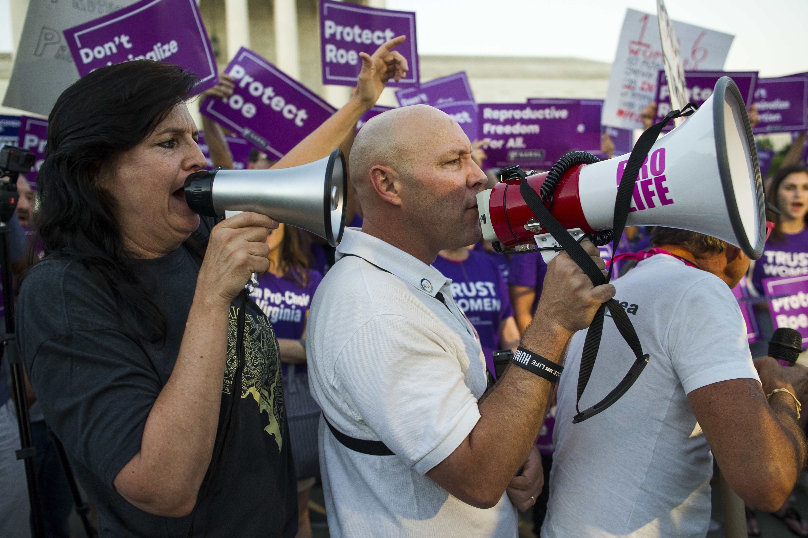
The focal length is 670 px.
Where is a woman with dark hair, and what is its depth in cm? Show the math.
Location: (158, 313)
Edge pixels: (138, 62), (178, 536)
Apparent size = sqrt((178 - 138)**2 + (536 - 62)**2) = 476 px
Real size ~ 72.0 cm
Distance = focal length * real size / apparent size = 670 * 72.0 / 476 = 101.3 cm
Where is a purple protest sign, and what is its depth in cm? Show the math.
Location: (267, 105)
Edge pixels: (209, 97), (316, 128)
Apparent size = sqrt((316 - 209)**2 + (128 - 97)**2) = 111 px
Real size ~ 41.9 cm
Distance = focal length * real size / apparent size = 670 * 41.9 / 111 = 252.9 cm
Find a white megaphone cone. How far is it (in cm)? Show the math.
Location: (664, 186)
Edge pixels: (480, 222), (756, 164)
Apparent size = sqrt((756 - 480)**2 + (222 - 164)**2) = 282 px
Real size ~ 39.6 cm
Distance = focal length * real size / apparent size = 670 * 39.6 / 282 = 94.1 cm
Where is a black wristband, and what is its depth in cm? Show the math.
Location: (537, 365)
Edge pixels: (514, 354), (560, 375)
Apparent size = sqrt((560 - 514)**2 + (375 - 354)**2) = 51 px
Real size ~ 7.6 cm
Distance = focal length * real size / apparent size = 670 * 7.6 / 51 = 99.8 cm
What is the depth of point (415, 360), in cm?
97.9
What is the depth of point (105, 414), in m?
0.880
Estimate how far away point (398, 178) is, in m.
1.220
